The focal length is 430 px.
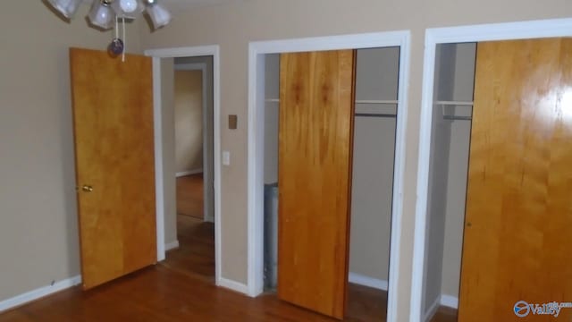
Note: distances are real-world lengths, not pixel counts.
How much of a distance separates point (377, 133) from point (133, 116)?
228 cm

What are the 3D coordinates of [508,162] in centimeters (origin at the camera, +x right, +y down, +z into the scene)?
(143, 1, 278)

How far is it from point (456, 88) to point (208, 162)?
3.65 meters

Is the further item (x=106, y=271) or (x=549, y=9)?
(x=106, y=271)

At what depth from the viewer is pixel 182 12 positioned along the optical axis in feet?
13.0

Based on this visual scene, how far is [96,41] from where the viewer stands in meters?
4.00

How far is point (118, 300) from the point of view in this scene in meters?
3.72

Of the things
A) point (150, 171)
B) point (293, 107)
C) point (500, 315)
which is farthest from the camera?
point (150, 171)

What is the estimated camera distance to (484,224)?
2.89 meters

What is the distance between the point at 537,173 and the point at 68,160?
3.71m

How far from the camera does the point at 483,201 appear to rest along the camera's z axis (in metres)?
2.88

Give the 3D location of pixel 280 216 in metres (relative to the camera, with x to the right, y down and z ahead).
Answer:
(-0.05, 0.46, 3.65)

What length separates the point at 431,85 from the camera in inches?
112

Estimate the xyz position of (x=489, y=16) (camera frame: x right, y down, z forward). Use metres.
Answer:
(1.21, -0.86, 2.60)

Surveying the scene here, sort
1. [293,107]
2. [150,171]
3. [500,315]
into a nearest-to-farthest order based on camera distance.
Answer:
[500,315]
[293,107]
[150,171]

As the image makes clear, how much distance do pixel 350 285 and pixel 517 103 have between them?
89.0 inches

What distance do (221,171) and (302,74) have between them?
1170 mm

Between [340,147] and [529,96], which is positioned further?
[340,147]

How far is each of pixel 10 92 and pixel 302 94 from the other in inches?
90.5

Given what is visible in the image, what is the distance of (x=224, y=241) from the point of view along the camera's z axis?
13.0ft

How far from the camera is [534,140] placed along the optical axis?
2688 millimetres

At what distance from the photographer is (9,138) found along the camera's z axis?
345 centimetres
